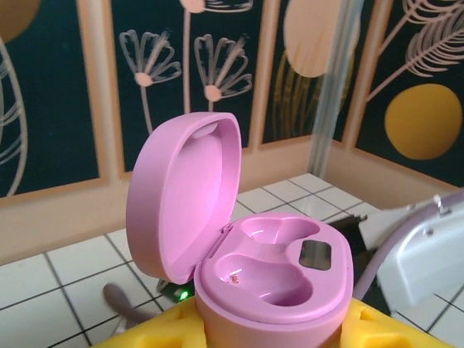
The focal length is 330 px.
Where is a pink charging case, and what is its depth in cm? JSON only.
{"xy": [271, 273], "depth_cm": 8.6}
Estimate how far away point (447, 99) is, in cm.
72.7
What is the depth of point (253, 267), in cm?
8.8
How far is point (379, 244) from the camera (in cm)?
23.6
